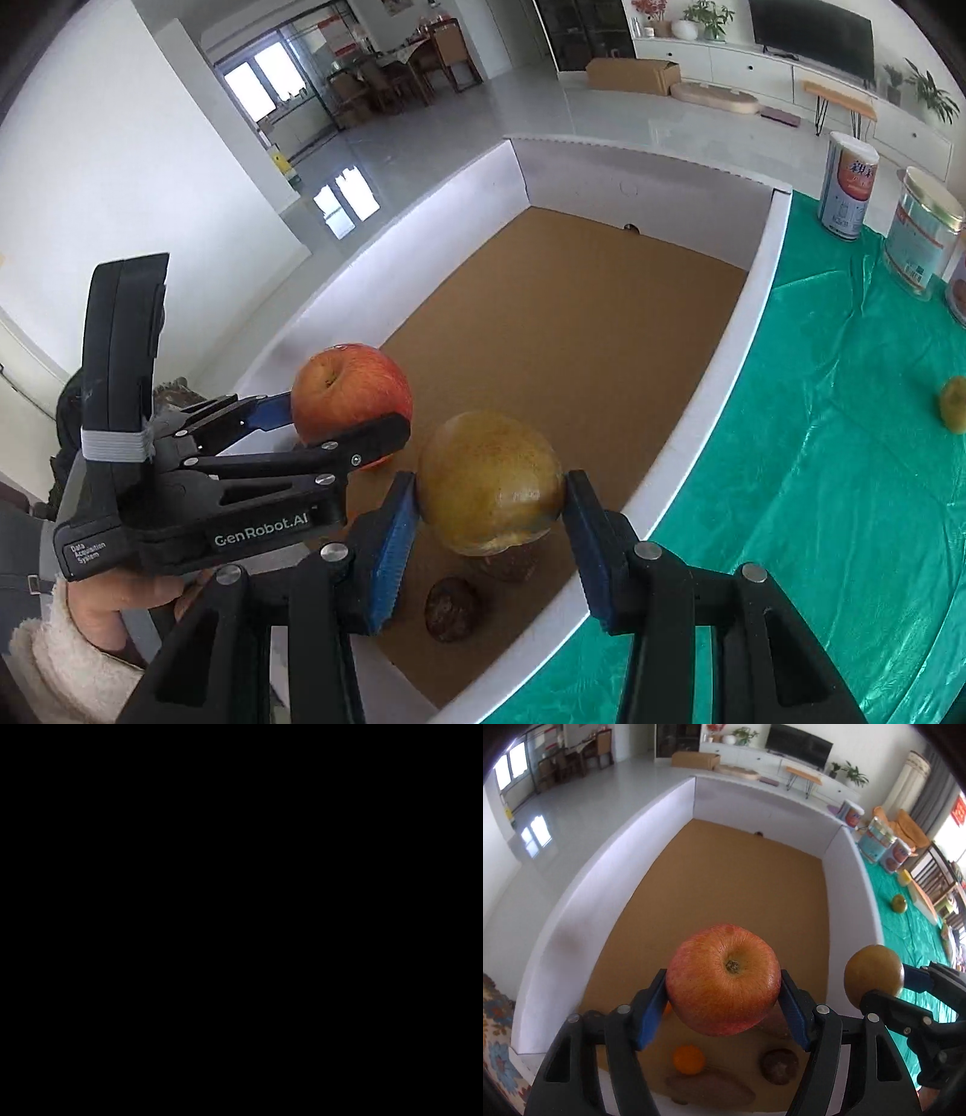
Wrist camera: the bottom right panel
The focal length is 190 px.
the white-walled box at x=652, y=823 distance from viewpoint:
210 millimeters
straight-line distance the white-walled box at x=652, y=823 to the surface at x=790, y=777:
2684 millimeters
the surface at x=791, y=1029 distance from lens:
76 millimeters
